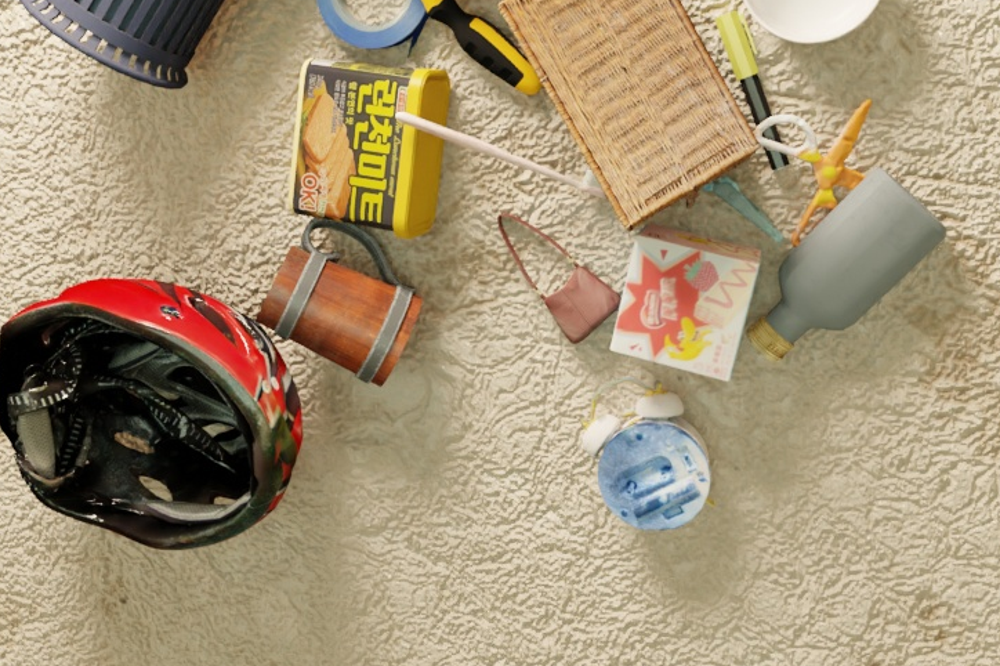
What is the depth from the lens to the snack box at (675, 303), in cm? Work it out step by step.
Edge pixels: (700, 238), (670, 367)
Real span across the line of sight ≈ 10.1 cm
Span in pixels = √((700 − 670)² + (367 − 238)²) = 132 px
Focal length ≈ 1270 px
Depth = focal length × real span / span in pixels = 1270 × 10.1 / 132 = 97.2 cm
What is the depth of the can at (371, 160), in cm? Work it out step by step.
Edge pixels: (371, 64), (371, 227)
Real span across the line of sight ≈ 12.9 cm
Span in pixels = 227 − 64 = 163 px
Depth = focal length × real span / span in pixels = 1270 × 12.9 / 163 = 100.5 cm
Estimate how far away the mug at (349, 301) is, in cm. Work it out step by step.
Edge pixels: (281, 265), (410, 333)
Real span across the line of sight ≈ 11.7 cm
Span in pixels = √((410 − 281)² + (333 − 265)²) = 146 px
Depth = focal length × real span / span in pixels = 1270 × 11.7 / 146 = 101.8 cm
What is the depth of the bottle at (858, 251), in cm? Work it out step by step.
Edge pixels: (911, 194), (759, 350)
Real span across the line of sight ≈ 16.4 cm
Span in pixels = √((911 − 759)² + (350 − 194)²) = 218 px
Depth = focal length × real span / span in pixels = 1270 × 16.4 / 218 = 95.5 cm
